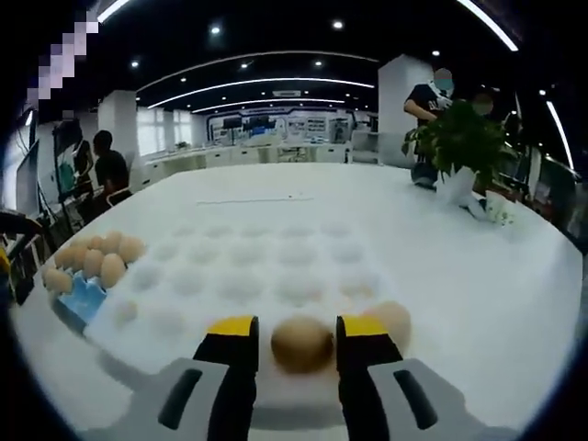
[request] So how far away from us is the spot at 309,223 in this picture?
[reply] About 0.336 m.
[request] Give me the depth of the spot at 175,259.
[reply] About 0.192 m.
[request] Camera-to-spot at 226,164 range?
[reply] About 2.508 m.
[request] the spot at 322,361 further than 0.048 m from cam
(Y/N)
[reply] Y.
